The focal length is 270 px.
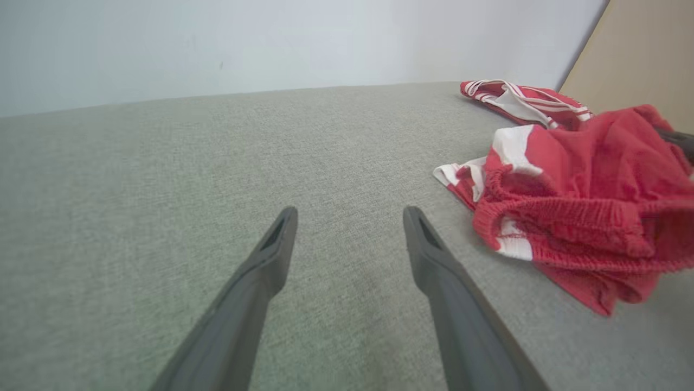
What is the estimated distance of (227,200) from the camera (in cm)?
16.7

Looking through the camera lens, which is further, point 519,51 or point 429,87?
point 519,51

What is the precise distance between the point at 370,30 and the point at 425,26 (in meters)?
0.151

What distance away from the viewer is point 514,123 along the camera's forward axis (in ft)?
1.146

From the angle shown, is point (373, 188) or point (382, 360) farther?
point (373, 188)

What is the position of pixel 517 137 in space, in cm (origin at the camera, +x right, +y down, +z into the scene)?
(13.7, -5.6, 20.8)

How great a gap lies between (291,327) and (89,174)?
17.2cm

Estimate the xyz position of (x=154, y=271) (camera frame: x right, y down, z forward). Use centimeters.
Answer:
(-9.4, 3.1, 12.4)

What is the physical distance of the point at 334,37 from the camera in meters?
0.507

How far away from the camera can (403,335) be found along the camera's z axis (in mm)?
125

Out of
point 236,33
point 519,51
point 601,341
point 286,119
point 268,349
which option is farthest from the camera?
point 519,51

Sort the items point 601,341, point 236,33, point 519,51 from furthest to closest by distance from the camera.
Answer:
point 519,51 > point 236,33 > point 601,341

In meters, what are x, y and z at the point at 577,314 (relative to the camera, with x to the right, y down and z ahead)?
(0.139, 0.065, 0.153)

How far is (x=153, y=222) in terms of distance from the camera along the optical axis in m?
0.145

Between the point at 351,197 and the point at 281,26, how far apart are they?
0.424m

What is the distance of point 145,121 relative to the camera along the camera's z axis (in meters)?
0.232

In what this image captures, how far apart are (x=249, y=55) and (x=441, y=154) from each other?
0.394m

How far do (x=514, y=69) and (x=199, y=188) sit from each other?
0.990m

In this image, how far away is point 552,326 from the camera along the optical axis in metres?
0.144

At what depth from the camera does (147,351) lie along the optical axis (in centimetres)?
10.0

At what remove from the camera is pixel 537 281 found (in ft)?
0.538

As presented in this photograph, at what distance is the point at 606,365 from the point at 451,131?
244 mm

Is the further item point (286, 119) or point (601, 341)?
point (286, 119)
